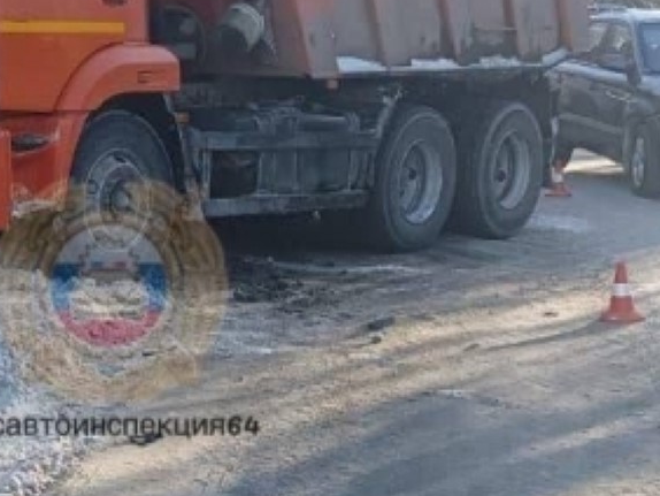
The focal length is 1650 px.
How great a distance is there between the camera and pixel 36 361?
310 inches

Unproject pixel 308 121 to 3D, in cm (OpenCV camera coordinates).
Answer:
(-15, -85, 1116)

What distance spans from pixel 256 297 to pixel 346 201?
1.77m

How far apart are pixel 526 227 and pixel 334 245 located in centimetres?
224

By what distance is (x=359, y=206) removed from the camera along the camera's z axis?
1197cm

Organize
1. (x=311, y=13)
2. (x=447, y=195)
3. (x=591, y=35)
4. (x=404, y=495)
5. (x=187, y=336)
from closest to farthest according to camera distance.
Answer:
(x=404, y=495)
(x=187, y=336)
(x=311, y=13)
(x=447, y=195)
(x=591, y=35)

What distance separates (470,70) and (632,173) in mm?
4418

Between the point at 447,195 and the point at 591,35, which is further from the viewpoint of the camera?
the point at 591,35

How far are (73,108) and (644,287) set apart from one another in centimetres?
407

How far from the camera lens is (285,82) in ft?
36.7

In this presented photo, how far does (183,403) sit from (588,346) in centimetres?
254

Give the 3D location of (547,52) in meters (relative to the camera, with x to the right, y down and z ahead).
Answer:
(1.78, -1.60, 13.81)

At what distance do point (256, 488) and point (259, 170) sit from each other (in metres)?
4.67

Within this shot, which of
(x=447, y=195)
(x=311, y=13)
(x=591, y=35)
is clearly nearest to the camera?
(x=311, y=13)

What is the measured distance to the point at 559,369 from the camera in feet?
27.7

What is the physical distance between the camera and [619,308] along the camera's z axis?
9.61m

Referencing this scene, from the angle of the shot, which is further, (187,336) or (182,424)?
(187,336)

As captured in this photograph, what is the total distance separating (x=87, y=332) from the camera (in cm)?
856

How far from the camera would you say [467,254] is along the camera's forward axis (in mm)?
12459

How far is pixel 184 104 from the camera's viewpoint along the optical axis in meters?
10.5

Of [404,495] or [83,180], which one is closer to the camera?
[404,495]

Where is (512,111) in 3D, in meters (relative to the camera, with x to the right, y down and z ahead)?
(1.46, -1.10, 13.53)

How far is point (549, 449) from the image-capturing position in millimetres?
6958
